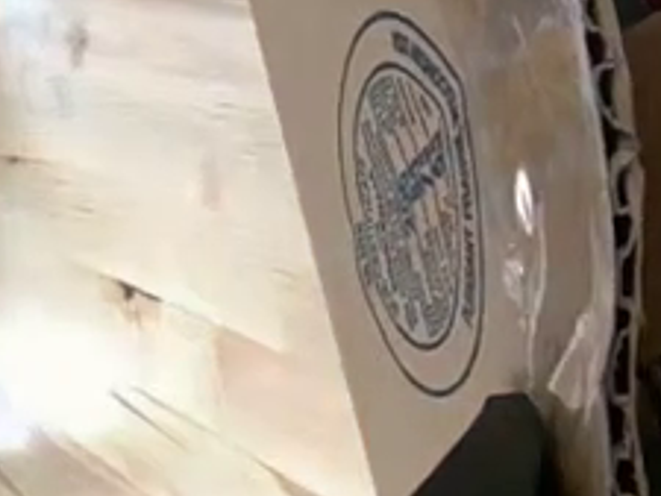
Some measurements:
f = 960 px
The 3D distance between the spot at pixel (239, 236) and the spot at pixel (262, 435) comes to 0.075 m.
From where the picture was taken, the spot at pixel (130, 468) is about 0.442 m away.
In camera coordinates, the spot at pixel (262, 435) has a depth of 0.360 m.
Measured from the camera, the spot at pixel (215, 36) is 0.365 m away.
